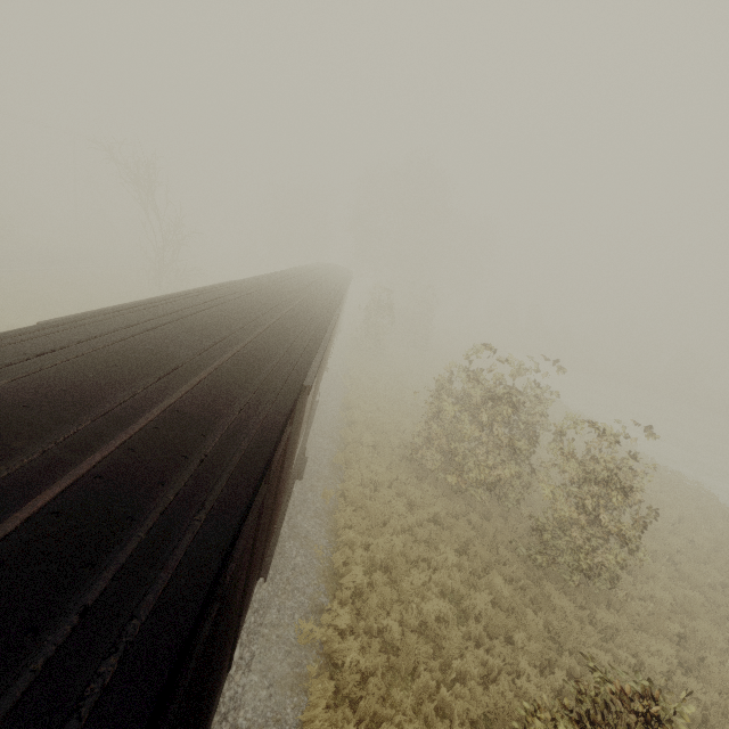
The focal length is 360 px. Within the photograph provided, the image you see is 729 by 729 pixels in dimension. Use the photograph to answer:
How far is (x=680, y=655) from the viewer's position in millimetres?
8758

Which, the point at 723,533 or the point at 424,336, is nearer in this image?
the point at 723,533

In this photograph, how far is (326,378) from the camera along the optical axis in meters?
19.7

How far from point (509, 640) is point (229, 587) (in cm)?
820

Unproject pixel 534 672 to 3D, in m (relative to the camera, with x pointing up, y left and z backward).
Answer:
(-6.29, -3.48, -7.45)

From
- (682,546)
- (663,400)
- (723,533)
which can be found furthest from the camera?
(663,400)

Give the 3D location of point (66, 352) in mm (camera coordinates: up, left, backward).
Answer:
(122, 3041, -3721)

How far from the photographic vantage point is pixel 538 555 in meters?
9.02

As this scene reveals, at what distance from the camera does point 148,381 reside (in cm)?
347

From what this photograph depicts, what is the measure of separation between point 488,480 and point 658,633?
5.42 metres

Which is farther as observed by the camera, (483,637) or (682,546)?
(682,546)

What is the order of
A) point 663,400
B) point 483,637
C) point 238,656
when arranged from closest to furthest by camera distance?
point 238,656 < point 483,637 < point 663,400

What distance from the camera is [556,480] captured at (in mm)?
16172

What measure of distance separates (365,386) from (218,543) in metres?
17.7

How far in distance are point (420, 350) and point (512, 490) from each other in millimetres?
21403

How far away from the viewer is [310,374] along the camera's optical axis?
554 centimetres

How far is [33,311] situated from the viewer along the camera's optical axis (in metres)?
18.8

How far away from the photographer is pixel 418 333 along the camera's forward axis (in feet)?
105

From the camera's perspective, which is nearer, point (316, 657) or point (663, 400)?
point (316, 657)

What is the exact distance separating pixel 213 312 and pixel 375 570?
734 centimetres

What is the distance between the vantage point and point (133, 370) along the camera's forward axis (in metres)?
3.63
